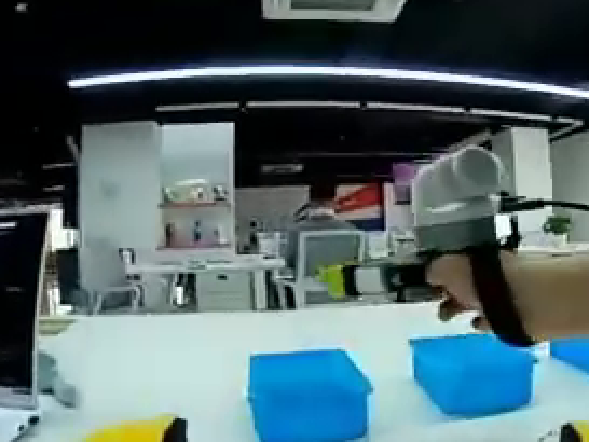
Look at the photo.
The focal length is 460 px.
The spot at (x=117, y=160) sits 15.9 ft from the camera.
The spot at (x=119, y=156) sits 15.9 ft from the camera.
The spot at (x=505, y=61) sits 12.3 ft from the camera.
